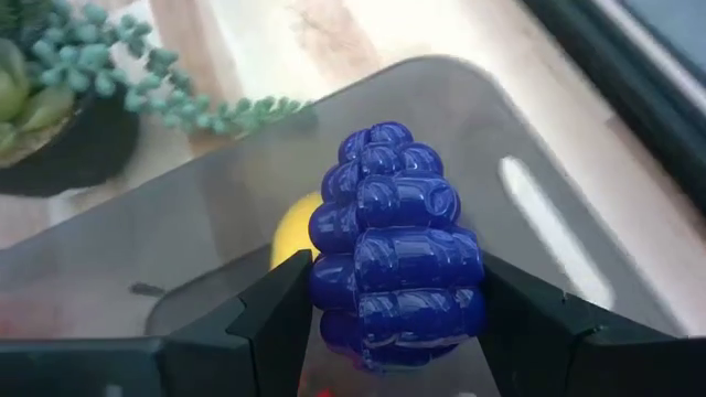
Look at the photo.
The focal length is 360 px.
In this photo, does the point at <327, 115> lie less than 60mm from the point the shot was taken from? Return a boolean. False
In three-dimensional space, how far apart are the point at <327, 115> and the point at <662, 239>? (Unit: mm) Leave out the unit. 169
What's the distance from my viewpoint to the point at <313, 242>? (Unit: mm) Leave out the unit. 95
From this vantage point, how far off is the point at <329, 67>? (Unit: mm) Leave out the unit. 229
How far away from the viewer does the point at <386, 382> sit? (Unit: mm) Leave out the unit. 164
Which one is closer to the lens, the point at <42, 203> or the point at <662, 239>, in this image? point at <662, 239>
I need the actual distance from the point at <329, 67> to the point at <386, 382>, not the on-screen one. (Unit: mm) Leave out the unit. 183
